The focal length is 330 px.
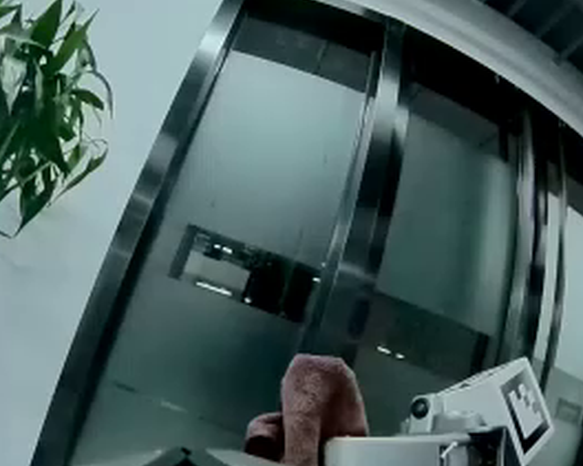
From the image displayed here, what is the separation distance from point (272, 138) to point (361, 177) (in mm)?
354

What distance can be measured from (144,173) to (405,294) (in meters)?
0.97

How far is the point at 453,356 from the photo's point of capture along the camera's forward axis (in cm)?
118.6

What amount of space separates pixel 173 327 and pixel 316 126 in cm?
92.3

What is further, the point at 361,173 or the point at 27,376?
the point at 361,173

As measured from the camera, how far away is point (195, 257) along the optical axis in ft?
3.45

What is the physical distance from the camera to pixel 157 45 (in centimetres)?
119.6

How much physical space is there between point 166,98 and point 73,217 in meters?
0.55

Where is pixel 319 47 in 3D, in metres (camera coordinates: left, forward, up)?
(-0.154, 1.478, 0.825)

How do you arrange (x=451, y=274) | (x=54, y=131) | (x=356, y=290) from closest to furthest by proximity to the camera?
(x=54, y=131) < (x=356, y=290) < (x=451, y=274)

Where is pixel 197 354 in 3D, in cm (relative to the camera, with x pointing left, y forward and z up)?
(28.1, 96.2, -37.9)

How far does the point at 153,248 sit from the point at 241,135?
0.53m

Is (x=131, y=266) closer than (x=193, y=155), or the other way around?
(x=131, y=266)

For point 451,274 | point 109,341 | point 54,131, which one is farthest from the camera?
point 451,274

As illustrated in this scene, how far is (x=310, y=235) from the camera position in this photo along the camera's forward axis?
1.18 m

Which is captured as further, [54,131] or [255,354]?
[255,354]

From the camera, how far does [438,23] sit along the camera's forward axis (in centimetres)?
163.5

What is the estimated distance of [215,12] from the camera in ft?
4.30

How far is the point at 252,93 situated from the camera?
130.6 cm

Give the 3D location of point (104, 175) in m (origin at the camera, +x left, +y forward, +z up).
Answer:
(0.601, 0.989, 0.211)

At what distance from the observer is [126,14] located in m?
1.22

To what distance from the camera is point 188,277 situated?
1025 mm

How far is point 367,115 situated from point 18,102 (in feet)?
3.88
